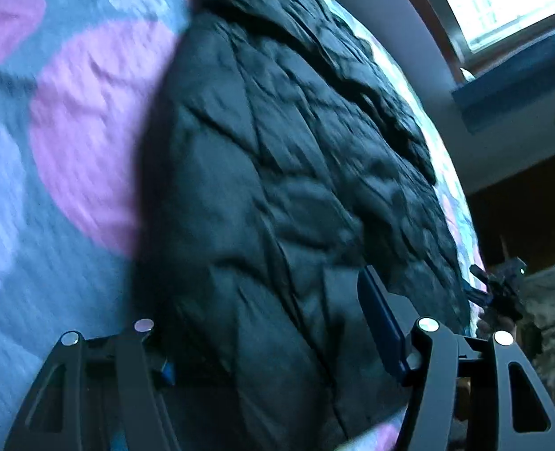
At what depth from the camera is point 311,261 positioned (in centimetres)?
13.3

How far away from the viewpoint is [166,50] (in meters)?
0.132

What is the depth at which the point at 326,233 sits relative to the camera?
145 millimetres

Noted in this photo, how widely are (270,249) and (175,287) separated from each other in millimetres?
44

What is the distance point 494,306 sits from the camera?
0.386m

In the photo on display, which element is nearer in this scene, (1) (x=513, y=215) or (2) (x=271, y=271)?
(2) (x=271, y=271)

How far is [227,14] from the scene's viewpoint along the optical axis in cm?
16.6

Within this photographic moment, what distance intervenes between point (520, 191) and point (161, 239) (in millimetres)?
2695

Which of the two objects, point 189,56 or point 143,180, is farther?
point 189,56

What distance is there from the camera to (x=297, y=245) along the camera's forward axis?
13.0cm

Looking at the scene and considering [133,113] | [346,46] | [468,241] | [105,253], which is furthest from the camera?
[468,241]

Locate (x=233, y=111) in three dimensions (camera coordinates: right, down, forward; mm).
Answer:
(-23, -57, 129)

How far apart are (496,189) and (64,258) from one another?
2.730 m

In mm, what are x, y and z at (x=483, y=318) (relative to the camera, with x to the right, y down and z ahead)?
(399, 192, 404)

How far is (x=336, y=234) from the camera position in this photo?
0.150 metres

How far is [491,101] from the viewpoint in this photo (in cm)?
90.0

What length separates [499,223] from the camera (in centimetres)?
174.9

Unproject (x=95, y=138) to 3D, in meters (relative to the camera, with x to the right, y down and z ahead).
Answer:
(-0.077, -0.035, 0.093)

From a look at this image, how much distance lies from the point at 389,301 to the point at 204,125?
10.8cm

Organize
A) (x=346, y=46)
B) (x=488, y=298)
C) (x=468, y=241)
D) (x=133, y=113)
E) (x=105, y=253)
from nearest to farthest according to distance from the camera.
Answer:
(x=105, y=253), (x=133, y=113), (x=346, y=46), (x=488, y=298), (x=468, y=241)

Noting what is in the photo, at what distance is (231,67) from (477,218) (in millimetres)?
2497

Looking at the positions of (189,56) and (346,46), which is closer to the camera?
(189,56)

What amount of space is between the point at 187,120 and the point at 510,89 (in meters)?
1.445
